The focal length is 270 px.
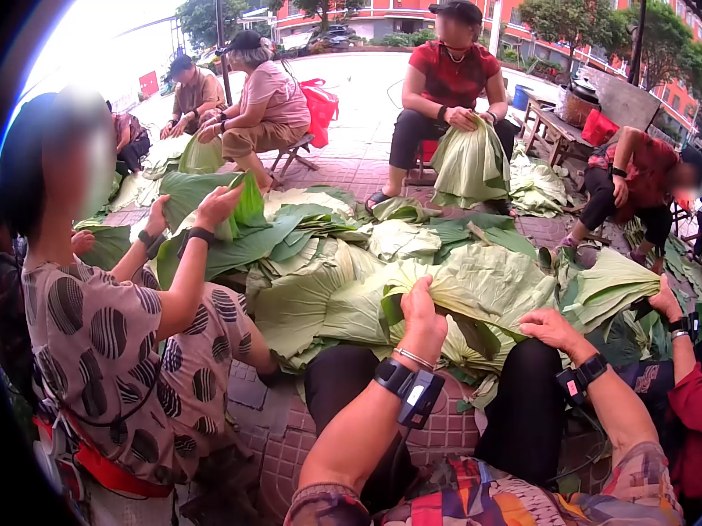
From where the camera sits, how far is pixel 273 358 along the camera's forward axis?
70.9cm

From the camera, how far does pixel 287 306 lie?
77.9cm

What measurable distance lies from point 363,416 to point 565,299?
32.44 inches

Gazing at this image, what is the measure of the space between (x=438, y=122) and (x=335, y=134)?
1.198 m

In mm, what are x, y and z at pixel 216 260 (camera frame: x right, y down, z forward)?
(-355, -5, 645)

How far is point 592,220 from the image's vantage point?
72.3 cm

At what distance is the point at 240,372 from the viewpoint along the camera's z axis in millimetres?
800

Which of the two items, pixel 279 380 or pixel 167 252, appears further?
pixel 279 380

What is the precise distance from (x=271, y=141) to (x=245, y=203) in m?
0.708

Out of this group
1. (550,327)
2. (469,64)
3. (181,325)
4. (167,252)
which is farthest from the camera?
(469,64)

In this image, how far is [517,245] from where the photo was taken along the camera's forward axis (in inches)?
33.31

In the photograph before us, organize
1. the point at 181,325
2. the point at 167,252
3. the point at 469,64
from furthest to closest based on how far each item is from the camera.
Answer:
1. the point at 469,64
2. the point at 167,252
3. the point at 181,325

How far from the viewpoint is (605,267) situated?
0.512 metres

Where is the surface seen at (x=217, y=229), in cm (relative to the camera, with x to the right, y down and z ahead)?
(-33.3, -8.0, 60.7)

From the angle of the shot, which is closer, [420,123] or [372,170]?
[420,123]

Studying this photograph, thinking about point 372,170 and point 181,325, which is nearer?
point 181,325

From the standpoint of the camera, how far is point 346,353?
0.346 metres

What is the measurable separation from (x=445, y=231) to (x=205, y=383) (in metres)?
0.910

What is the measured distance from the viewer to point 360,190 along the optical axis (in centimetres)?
137.9

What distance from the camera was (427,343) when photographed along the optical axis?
31.4 cm

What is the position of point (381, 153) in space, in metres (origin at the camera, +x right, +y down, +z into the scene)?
(0.182, -0.731, 1.684)

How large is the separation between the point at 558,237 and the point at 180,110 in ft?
8.157

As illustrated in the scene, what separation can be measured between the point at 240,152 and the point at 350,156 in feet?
2.505
